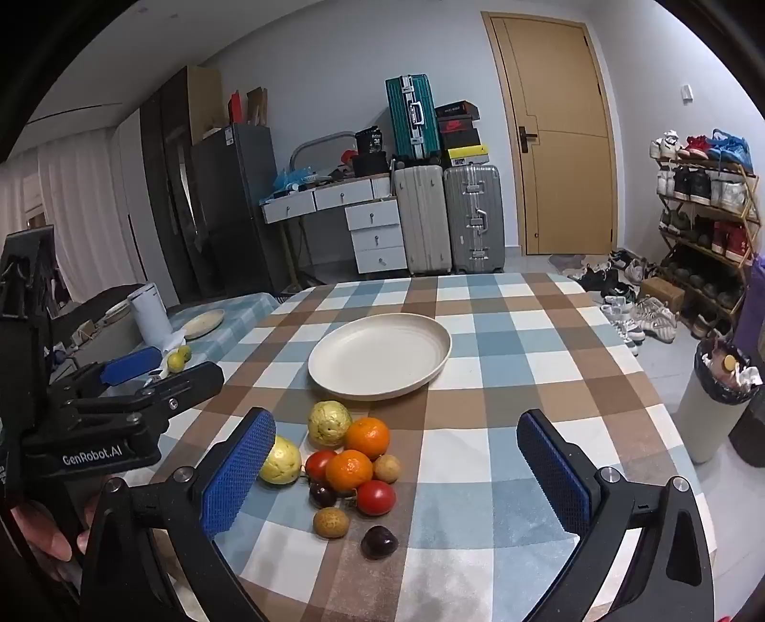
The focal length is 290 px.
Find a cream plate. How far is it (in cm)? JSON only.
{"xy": [378, 357], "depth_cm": 42.7}
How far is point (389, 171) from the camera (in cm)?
181.0
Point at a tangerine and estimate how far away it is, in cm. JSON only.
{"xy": [349, 469], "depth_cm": 22.3}
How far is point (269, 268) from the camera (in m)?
2.206
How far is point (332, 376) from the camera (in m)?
0.399
